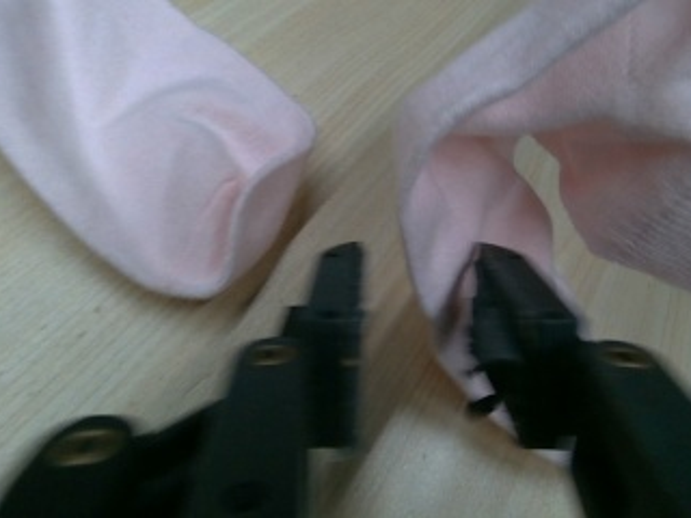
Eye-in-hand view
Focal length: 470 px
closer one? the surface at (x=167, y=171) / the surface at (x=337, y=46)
The surface at (x=167, y=171)
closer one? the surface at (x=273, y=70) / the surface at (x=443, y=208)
The surface at (x=443, y=208)
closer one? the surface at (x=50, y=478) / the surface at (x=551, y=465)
The surface at (x=50, y=478)
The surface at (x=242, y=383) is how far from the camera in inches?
About 2.5 inches
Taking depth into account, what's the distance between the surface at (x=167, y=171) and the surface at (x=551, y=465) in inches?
About 5.2 inches
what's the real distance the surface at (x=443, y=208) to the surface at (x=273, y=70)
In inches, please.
About 3.8 inches
